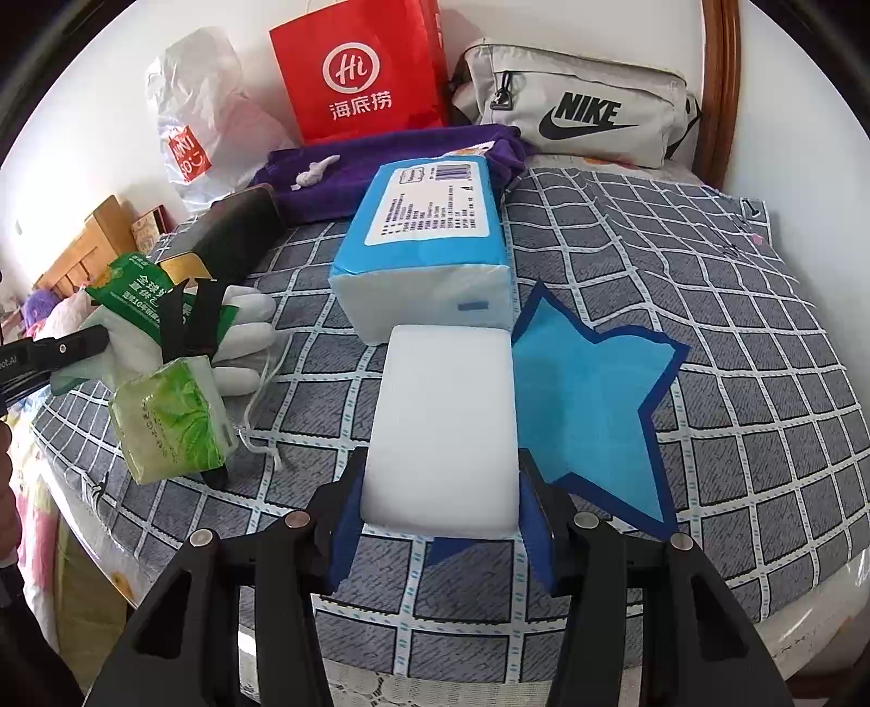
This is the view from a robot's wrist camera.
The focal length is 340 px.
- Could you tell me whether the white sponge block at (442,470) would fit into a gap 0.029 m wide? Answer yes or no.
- No
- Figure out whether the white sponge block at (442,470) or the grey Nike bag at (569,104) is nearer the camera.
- The white sponge block
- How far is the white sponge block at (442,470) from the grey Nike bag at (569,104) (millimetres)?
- 462 mm
